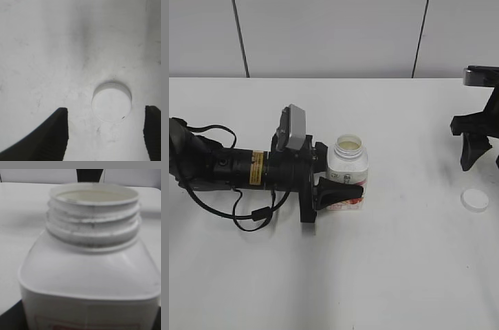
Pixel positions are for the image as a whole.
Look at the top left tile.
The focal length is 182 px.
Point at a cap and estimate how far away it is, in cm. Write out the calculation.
Pixel: (111, 102)
Edge pixels: (110, 122), (112, 80)
Span in the image = sqrt((112 - 110)^2 + (122 - 80)^2) = 42 px
Physical span: about 4.1 cm
Depth = focal length * physical span / span in the image = 182 * 4.1 / 42 = 17.8 cm
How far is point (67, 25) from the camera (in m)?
0.16
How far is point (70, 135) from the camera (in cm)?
20.0
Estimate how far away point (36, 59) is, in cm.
17.1
